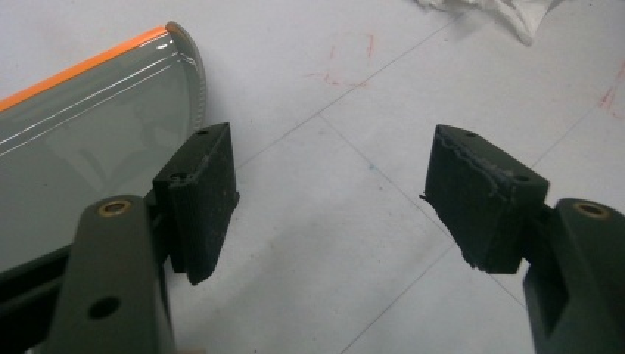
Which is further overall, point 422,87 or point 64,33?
point 64,33

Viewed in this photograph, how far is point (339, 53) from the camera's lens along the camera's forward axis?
194 millimetres

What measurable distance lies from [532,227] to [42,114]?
0.235 m

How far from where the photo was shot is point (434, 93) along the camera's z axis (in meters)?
0.176

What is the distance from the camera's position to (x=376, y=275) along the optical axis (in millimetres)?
133

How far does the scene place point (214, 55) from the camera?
0.653 ft

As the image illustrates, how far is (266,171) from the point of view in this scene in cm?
15.8

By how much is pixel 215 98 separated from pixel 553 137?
0.179 meters

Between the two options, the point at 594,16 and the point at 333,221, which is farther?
the point at 594,16

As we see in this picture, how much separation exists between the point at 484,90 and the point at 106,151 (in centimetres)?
20.6

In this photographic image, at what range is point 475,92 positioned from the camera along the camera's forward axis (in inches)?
6.88

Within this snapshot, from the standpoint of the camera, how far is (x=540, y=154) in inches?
6.08

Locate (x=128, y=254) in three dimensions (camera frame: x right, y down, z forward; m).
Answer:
(-0.036, 0.015, 0.062)

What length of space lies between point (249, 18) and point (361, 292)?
0.609 ft

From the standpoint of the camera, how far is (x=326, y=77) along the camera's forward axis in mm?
186

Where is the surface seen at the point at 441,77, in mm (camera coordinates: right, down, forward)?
(73, -57, 181)
